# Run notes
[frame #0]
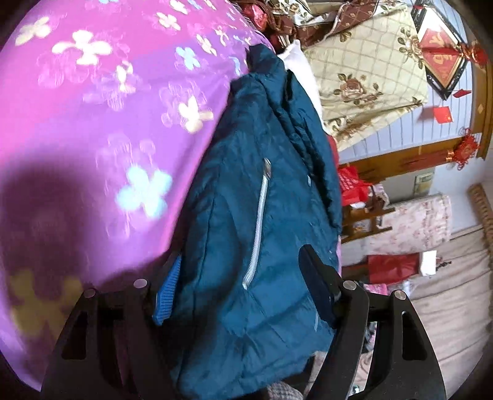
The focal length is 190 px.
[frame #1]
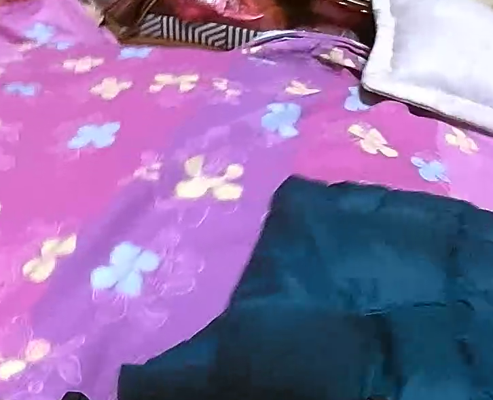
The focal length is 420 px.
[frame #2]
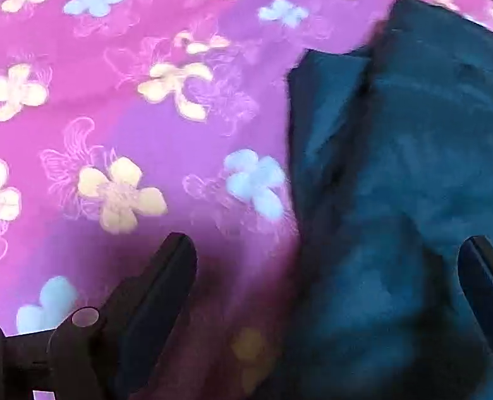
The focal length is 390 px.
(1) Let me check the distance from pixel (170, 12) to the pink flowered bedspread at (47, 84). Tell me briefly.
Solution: About 98mm apart.
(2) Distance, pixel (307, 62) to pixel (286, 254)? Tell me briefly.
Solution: It's about 111mm.
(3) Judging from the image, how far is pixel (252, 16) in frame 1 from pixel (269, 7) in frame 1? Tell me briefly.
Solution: Looks like 36mm.
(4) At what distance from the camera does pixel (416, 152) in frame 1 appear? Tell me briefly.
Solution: It's about 340mm away.
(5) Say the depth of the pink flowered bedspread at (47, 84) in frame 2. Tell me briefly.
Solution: 196mm, roughly.
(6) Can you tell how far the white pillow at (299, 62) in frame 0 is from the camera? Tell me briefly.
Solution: It's about 626mm away.
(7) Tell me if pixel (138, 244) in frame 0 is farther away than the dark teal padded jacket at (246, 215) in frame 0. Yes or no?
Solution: No
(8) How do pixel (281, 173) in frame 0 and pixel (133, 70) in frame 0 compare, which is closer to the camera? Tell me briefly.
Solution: Pixel (133, 70) in frame 0 is nearer.
